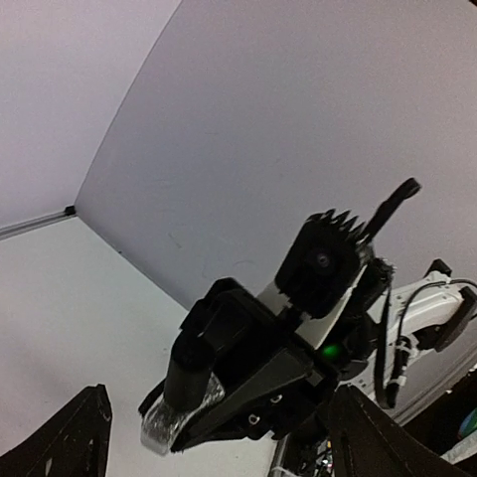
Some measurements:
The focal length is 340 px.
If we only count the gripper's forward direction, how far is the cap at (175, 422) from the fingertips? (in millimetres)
12 millimetres.
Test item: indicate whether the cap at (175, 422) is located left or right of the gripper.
Left.
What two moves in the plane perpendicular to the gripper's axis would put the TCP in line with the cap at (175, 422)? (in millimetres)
20 millimetres to the left; 31 millimetres down.
